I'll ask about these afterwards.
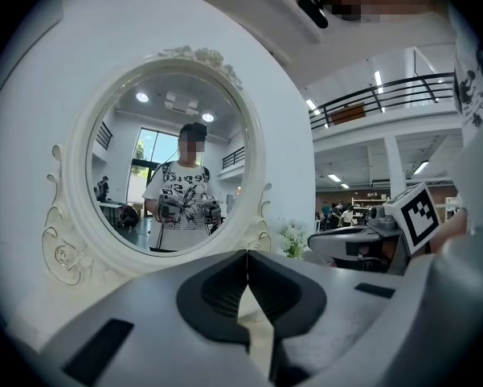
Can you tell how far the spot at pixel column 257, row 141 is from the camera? 39.0 cm.
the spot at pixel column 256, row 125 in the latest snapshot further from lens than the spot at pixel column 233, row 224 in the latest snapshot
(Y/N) Y.
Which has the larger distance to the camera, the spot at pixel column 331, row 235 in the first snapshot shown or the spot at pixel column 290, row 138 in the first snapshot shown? The spot at pixel column 290, row 138 in the first snapshot shown.
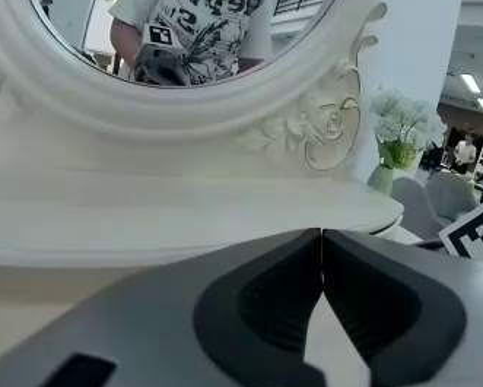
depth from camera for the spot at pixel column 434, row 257 6.4 cm.
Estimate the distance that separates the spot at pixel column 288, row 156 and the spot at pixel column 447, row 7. 75.7 cm.
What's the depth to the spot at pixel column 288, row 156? 31.1 cm.
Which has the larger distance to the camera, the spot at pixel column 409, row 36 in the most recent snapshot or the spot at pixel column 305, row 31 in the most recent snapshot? The spot at pixel column 409, row 36 in the most recent snapshot.
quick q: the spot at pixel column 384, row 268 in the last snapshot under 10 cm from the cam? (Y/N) Y.
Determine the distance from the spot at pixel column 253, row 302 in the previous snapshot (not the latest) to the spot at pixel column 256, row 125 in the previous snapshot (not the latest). 52.7 cm.
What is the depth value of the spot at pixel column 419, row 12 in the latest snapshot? 28.2 cm.
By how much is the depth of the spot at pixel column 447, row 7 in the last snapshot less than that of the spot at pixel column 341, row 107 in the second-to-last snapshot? 177.9 cm.
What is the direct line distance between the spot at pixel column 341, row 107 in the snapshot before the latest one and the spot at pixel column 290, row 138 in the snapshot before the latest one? 328.6 cm.
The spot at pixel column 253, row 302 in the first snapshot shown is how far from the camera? 23.5 cm.
